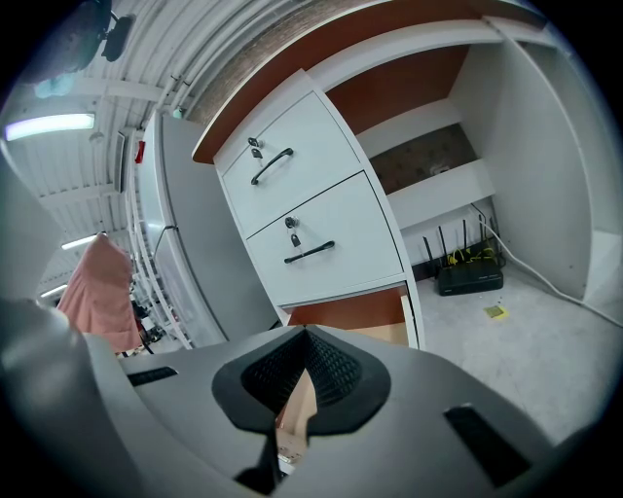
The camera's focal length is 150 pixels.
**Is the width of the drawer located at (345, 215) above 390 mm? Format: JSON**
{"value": false}

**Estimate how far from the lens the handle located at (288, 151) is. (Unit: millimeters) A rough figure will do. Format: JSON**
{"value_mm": 225}

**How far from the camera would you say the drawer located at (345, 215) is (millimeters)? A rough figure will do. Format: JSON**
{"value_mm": 225}

